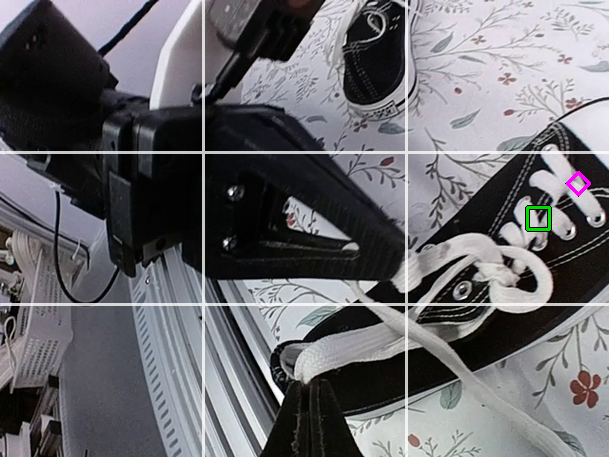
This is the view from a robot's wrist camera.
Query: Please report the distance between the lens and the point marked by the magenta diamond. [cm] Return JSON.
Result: {"value_cm": 11.3}
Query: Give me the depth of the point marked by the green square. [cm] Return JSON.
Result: {"value_cm": 11.5}
